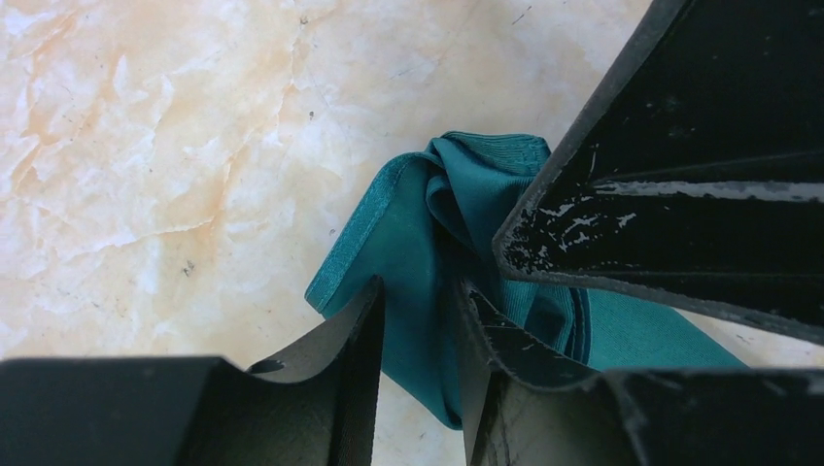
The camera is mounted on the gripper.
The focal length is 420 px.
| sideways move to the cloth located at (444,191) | Right by 0.9 cm. |
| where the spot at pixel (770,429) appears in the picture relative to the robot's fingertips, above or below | Below. |
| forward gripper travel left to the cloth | 2.3 cm. |
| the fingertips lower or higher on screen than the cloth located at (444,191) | Lower. |
